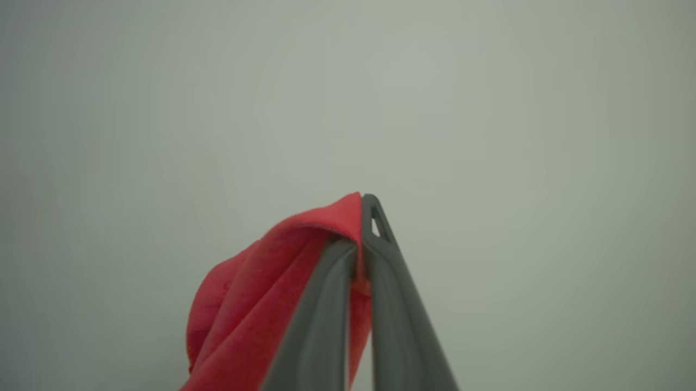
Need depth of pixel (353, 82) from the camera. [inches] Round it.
Approx. 18in.
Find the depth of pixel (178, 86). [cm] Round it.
Approx. 46cm.
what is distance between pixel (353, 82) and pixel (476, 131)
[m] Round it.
Approx. 0.22m.
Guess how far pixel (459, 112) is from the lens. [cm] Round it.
Approx. 45cm.
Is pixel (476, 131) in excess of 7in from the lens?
Yes.
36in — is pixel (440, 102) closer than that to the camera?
Yes.
